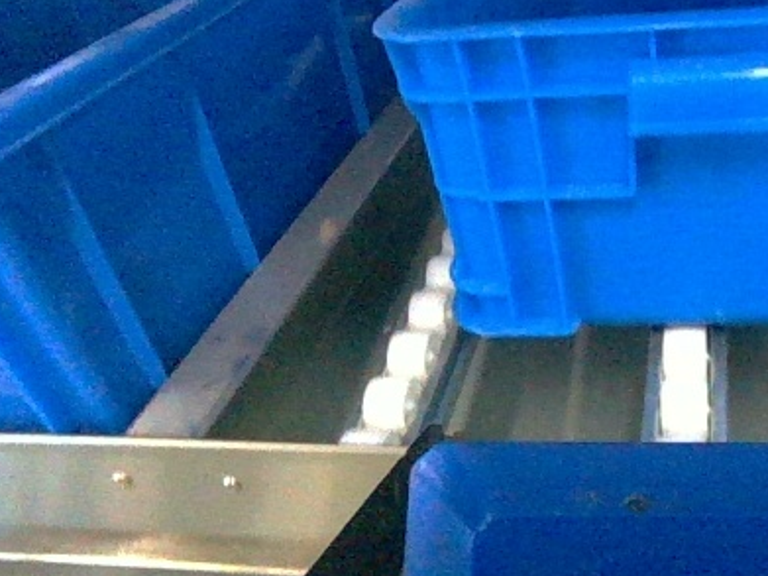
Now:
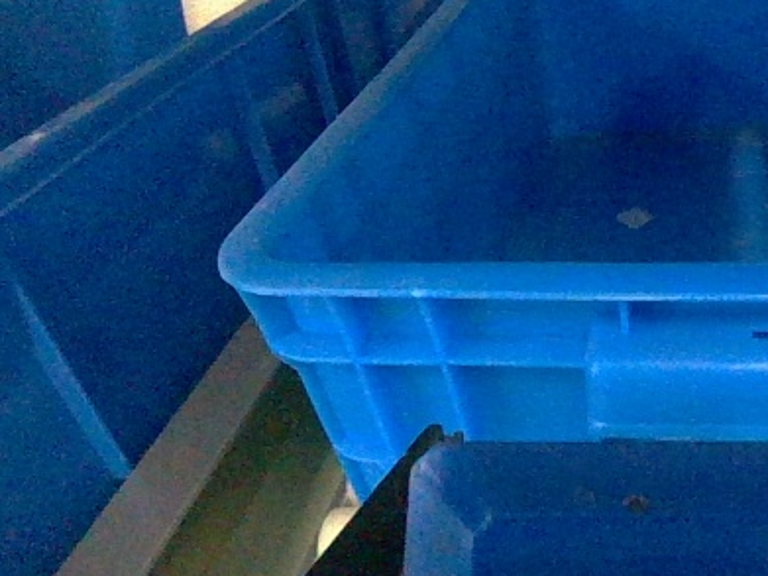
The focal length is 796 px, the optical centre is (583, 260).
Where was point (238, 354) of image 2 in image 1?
[332, 194]
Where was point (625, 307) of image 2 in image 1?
[653, 37]
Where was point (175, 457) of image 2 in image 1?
[294, 254]
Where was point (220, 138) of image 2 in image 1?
[315, 25]
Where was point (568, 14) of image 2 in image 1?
out of view
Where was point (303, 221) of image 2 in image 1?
[422, 21]
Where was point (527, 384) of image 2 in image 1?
[585, 114]
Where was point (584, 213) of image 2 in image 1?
hidden
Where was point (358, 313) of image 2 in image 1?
[473, 59]
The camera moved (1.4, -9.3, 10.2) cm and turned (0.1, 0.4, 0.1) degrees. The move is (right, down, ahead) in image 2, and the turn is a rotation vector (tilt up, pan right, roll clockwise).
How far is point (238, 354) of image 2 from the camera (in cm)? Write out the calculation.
Match in image 1: (332, 194)
Lens distortion: small
Corrected for the turn = (332, 194) rotated by (-0.1, -0.4, -0.1) degrees = (326, 196)
Parallax in y = 196 - 354 = -158 px
Pixels from centre = 196 - 260 = -64 px
Depth = (focal length * move down - pixels from centre * move ahead) / parallax = (796 * (-9.3) - (-64) * 10.2) / (-158) = (-7402.8 - (-652.8)) / (-158) = -6750 / (-158) = 42.7 cm
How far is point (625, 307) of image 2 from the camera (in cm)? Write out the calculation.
Match in image 1: (653, 37)
Lens distortion: small
Corrected for the turn = (653, 37) rotated by (-0.1, -0.4, -0.1) degrees = (647, 39)
Parallax in y = 39 - 307 = -268 px
Pixels from centre = 39 - 260 = -221 px
Depth = (focal length * move down - pixels from centre * move ahead) / parallax = (796 * (-9.3) - (-221) * 10.2) / (-268) = (-7402.8 - (-2254.2)) / (-268) = -5148.6 / (-268) = 19.2 cm
